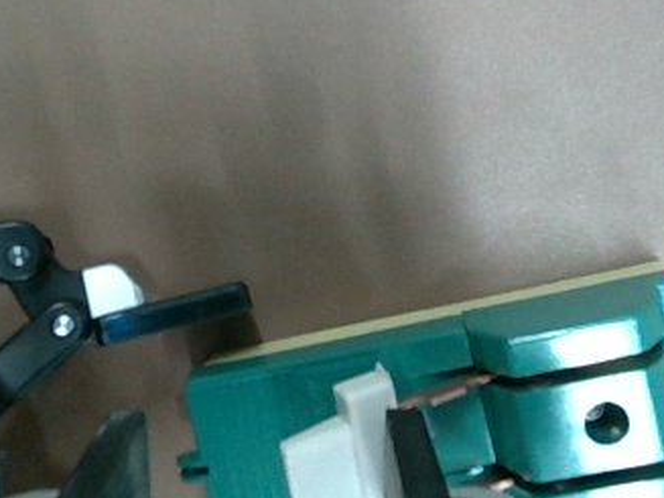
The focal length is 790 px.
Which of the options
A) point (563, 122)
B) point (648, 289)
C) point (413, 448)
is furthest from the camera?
point (563, 122)

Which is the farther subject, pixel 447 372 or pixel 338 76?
pixel 338 76

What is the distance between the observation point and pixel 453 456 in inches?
6.98

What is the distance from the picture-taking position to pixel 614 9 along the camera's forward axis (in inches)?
7.74

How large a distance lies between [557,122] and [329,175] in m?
0.06

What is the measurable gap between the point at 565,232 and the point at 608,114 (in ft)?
0.10

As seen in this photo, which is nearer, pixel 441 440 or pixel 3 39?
pixel 441 440

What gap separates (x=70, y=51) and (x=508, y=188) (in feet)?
0.41

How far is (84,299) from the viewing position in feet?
0.60

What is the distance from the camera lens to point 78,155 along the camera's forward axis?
0.696ft

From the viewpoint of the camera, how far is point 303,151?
20.7cm

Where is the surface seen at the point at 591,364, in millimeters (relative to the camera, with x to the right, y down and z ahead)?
(53, 23, 164)

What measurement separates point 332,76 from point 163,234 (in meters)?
0.06

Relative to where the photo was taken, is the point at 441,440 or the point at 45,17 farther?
the point at 45,17

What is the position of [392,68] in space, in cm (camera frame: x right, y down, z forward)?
(1.6, -4.7, 20.3)

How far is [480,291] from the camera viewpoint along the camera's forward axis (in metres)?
0.21

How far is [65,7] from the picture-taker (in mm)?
209

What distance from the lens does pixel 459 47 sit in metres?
0.20

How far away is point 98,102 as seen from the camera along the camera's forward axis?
0.21 meters

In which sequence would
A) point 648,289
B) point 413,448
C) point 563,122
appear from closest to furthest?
1. point 413,448
2. point 648,289
3. point 563,122

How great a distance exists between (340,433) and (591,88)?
0.11 metres

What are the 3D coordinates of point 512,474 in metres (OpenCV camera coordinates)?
(0.038, 0.047, 0.172)

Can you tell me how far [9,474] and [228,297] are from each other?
0.09 metres
